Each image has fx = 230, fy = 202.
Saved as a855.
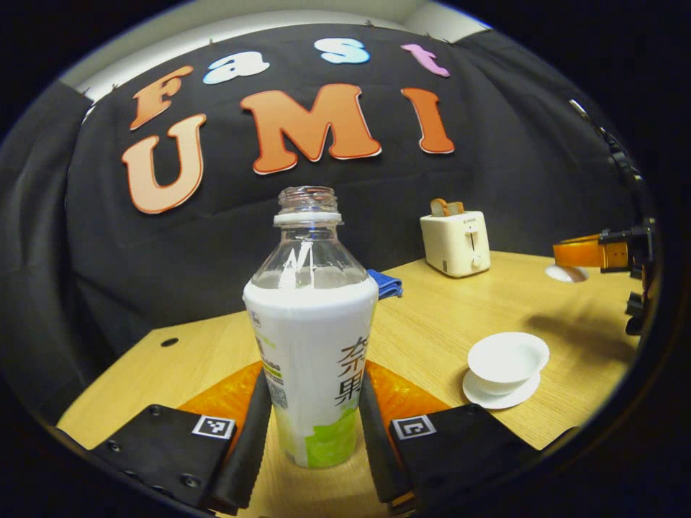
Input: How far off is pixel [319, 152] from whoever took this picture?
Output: Somewhere near 57.7 centimeters.
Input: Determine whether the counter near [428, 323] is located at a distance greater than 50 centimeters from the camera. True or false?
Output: False
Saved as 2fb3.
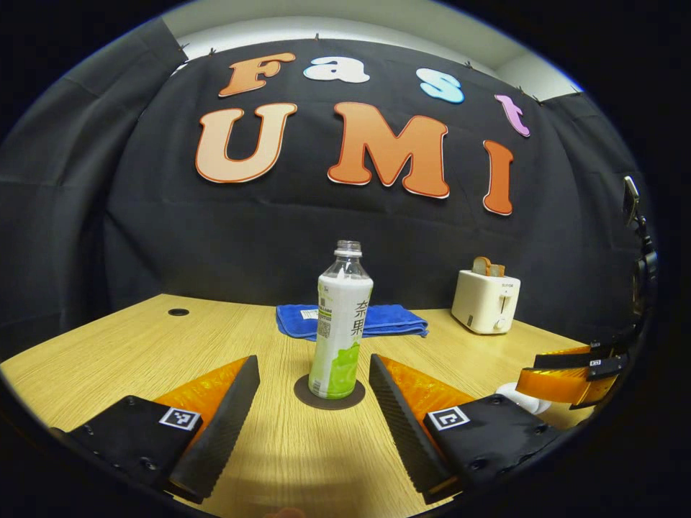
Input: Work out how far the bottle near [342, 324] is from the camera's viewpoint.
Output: 22.2 centimeters or so.
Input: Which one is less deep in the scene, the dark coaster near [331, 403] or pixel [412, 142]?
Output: Going with the dark coaster near [331, 403].
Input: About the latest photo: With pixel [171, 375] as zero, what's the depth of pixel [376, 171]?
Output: Roughly 41.1 centimeters.
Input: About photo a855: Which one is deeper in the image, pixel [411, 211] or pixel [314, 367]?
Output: Probably pixel [411, 211].
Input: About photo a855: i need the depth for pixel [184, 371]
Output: That's 29.3 centimeters.
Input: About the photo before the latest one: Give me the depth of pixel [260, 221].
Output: The depth is 55.8 centimeters.
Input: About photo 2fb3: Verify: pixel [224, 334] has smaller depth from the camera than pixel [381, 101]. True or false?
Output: True
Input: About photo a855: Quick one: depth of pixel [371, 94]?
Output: Its depth is about 57.9 centimeters.
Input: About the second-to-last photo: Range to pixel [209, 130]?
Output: Roughly 47.7 centimeters from the viewpoint.
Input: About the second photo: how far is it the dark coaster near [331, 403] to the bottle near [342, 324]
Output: About 11.9 centimeters.
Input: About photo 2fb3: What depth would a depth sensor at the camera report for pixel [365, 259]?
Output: Depth: 64.2 centimeters.
